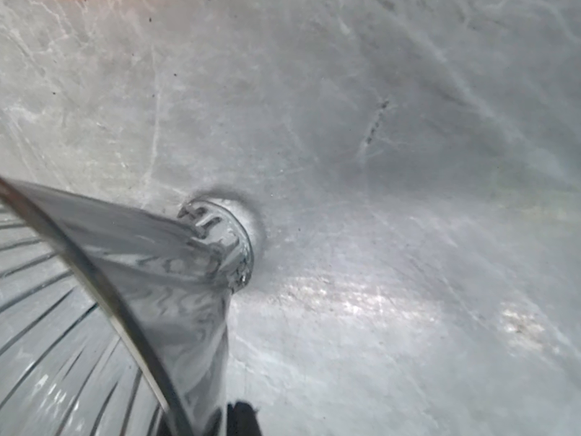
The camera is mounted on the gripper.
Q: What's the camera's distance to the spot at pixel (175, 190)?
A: Relative to the camera, the spot at pixel (175, 190) sits at a depth of 0.167 m.
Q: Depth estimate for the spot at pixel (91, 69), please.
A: The estimated depth of the spot at pixel (91, 69) from the camera is 0.158 m.
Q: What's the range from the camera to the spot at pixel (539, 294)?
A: In this image, the depth of the spot at pixel (539, 294) is roughly 0.153 m.
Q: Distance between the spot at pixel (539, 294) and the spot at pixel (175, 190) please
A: The spot at pixel (539, 294) and the spot at pixel (175, 190) sit about 0.114 m from each other.
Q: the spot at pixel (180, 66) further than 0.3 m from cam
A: No.
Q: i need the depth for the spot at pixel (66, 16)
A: The distance between the lens and the spot at pixel (66, 16) is 0.154 m.
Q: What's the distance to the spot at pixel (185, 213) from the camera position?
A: The spot at pixel (185, 213) is at a depth of 0.168 m.
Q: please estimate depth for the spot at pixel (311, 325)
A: The picture puts the spot at pixel (311, 325) at a depth of 0.172 m.
